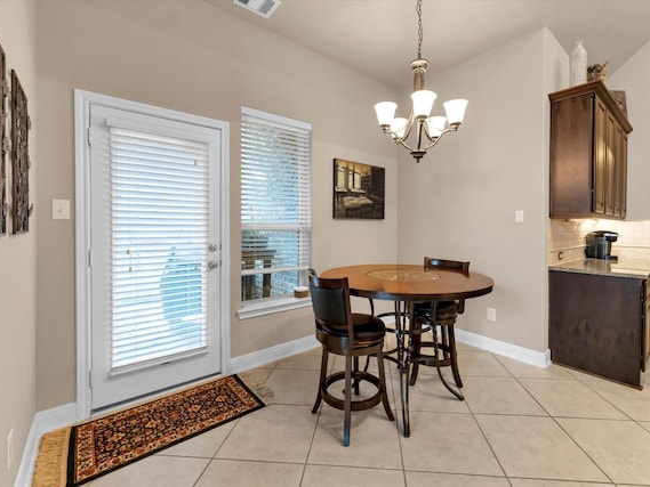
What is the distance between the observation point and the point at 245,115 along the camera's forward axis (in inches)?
109

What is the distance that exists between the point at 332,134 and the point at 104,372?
279 cm

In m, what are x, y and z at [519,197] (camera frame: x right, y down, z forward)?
(1.81, -0.42, 2.86)

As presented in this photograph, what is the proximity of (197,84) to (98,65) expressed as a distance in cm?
60

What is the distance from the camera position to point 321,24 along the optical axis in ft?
9.04

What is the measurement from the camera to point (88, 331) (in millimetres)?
2102

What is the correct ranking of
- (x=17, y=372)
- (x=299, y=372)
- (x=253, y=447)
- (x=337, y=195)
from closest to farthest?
(x=17, y=372)
(x=253, y=447)
(x=299, y=372)
(x=337, y=195)

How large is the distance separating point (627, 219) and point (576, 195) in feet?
5.87

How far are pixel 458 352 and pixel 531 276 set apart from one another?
3.31ft

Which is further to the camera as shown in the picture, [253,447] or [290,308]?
[290,308]

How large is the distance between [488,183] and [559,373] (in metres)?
1.82

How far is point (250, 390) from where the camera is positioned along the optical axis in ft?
7.99

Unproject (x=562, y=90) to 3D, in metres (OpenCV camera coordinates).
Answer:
(2.07, -1.33, 2.66)

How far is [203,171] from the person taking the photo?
99.7 inches

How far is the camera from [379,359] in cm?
196

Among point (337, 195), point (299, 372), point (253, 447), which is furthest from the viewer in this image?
point (337, 195)

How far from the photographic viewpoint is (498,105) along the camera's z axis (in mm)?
2992

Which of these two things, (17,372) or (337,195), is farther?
(337,195)

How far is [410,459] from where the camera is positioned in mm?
1685

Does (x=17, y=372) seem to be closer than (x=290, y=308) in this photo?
Yes

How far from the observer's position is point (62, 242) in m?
2.03

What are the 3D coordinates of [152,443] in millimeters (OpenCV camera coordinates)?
(-984, 1146, 1877)

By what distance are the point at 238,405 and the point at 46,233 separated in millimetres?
1614
